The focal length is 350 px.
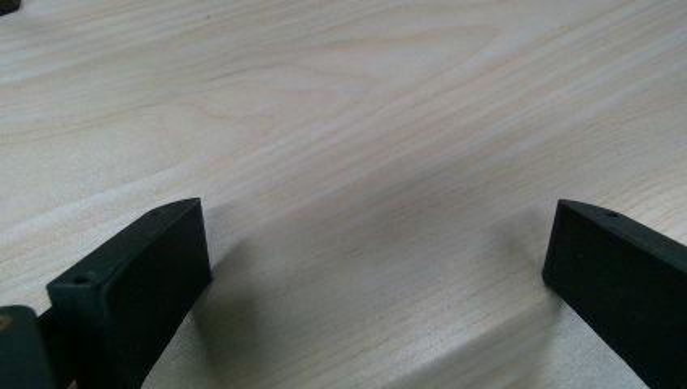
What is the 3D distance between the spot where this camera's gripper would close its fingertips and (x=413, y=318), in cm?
4.4

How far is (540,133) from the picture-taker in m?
0.17

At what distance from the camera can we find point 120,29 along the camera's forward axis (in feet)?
0.64

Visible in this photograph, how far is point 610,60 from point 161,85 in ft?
0.77

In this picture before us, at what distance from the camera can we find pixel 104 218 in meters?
0.15

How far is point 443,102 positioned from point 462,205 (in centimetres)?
5.5

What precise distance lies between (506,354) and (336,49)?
16.2cm

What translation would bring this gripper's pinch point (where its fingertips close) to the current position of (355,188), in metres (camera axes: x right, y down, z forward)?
(-0.004, -0.010, 0.039)

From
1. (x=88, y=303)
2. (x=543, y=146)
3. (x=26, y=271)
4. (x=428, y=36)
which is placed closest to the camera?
(x=88, y=303)

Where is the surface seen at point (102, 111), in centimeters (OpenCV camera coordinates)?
(-11.8, -4.1, 17.0)

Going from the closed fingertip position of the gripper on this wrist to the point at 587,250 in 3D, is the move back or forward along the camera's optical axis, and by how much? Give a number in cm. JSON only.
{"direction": "back", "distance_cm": 2.7}

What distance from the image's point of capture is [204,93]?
17.5cm

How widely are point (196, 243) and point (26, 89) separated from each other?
0.519ft

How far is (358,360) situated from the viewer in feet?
0.41

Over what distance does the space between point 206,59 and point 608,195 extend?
0.20 m

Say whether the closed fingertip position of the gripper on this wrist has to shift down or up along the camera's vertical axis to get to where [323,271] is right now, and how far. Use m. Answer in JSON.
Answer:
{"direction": "down", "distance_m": 0.022}

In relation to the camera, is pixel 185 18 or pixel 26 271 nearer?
pixel 26 271

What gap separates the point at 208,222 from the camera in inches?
5.71

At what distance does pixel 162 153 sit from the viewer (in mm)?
160

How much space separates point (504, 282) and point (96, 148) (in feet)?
0.61

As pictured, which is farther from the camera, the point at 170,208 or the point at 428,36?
the point at 428,36

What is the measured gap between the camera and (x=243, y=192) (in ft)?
0.50

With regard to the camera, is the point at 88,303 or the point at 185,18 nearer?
the point at 88,303

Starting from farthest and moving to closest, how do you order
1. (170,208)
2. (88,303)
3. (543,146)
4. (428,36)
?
(428,36) > (543,146) > (170,208) > (88,303)

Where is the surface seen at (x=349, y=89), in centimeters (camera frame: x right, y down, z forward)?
(0.3, -5.3, 17.6)

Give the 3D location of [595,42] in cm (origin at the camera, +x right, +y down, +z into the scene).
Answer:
(13.9, -8.4, 19.2)

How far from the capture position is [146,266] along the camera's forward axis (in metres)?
0.07
